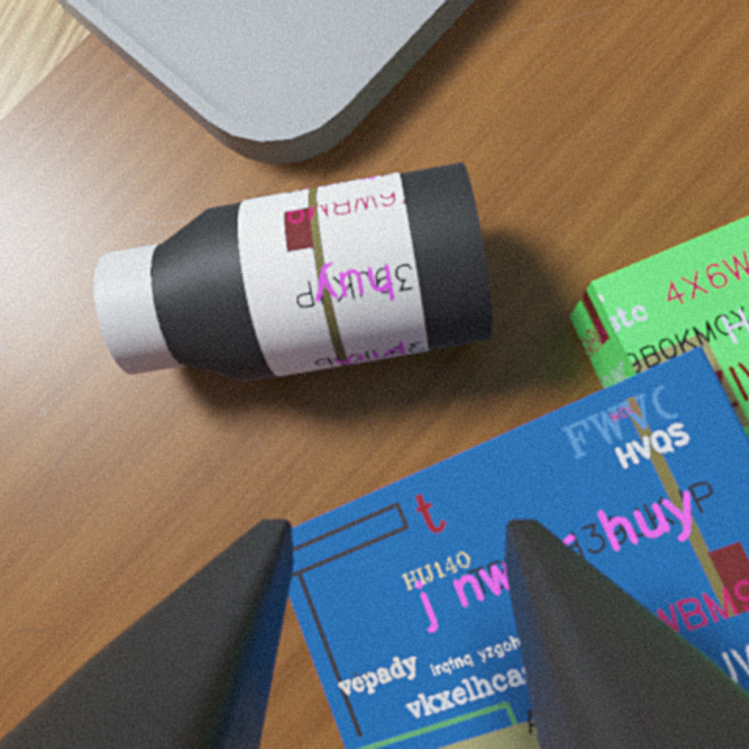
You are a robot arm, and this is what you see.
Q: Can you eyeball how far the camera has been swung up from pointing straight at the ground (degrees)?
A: 11
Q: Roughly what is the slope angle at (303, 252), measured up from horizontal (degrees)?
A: 1
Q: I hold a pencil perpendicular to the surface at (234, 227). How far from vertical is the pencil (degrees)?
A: 25
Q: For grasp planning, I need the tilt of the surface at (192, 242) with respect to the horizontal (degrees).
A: 33
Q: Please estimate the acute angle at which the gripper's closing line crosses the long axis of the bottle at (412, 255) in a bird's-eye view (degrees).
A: 9
